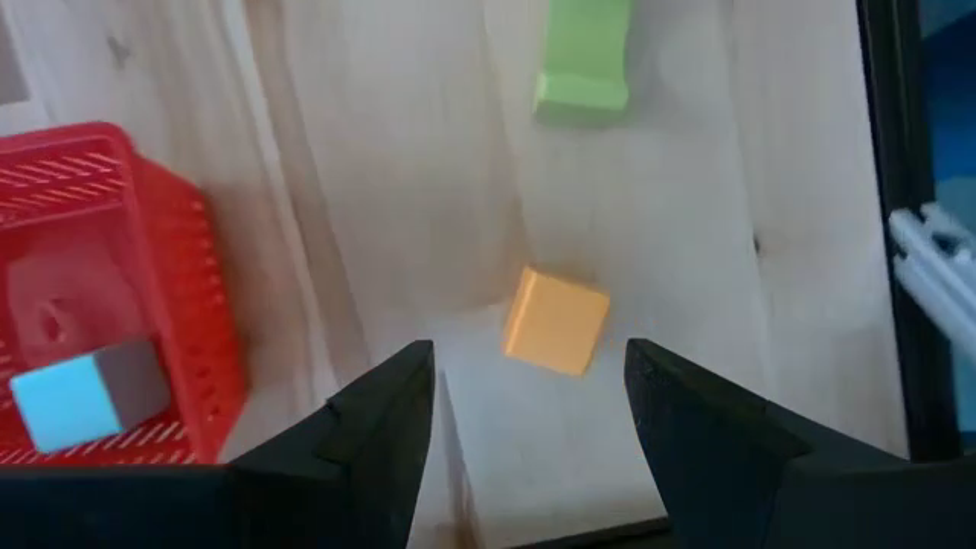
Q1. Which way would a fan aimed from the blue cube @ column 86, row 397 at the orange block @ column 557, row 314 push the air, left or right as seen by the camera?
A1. Right.

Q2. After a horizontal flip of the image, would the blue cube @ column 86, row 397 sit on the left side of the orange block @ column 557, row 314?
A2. No.

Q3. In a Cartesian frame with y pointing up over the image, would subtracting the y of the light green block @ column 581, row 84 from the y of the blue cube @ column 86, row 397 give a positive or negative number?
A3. Negative.

